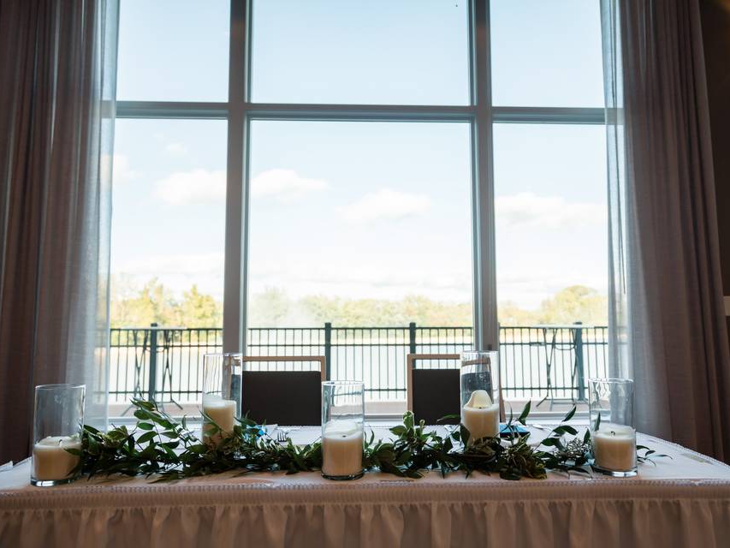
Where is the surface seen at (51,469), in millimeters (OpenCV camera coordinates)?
(-687, 429, 1118)

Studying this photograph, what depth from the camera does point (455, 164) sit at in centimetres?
326

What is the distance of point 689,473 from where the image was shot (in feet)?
3.80

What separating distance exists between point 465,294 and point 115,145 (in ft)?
7.63

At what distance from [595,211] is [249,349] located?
7.88 ft

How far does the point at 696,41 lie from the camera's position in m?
2.86

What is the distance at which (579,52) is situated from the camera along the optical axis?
10.6 feet

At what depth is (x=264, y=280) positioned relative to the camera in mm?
3220

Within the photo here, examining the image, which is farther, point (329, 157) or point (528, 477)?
point (329, 157)

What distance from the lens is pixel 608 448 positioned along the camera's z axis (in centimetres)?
115

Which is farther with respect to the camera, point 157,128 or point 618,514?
point 157,128

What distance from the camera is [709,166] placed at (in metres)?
2.78

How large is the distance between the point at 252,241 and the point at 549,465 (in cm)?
239

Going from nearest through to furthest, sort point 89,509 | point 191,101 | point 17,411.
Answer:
point 89,509, point 17,411, point 191,101

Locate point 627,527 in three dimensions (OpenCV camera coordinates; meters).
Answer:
(0.58, 0.56, 1.10)

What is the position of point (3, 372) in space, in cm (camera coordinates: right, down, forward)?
(-185, 50, 262)

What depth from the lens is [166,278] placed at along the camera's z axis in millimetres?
3150

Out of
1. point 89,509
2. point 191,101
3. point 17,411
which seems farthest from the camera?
point 191,101

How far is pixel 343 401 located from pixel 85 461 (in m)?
0.62

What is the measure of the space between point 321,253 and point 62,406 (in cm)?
234

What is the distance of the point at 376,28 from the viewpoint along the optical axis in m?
3.26

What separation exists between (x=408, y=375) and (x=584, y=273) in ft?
5.41

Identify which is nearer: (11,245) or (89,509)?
(89,509)
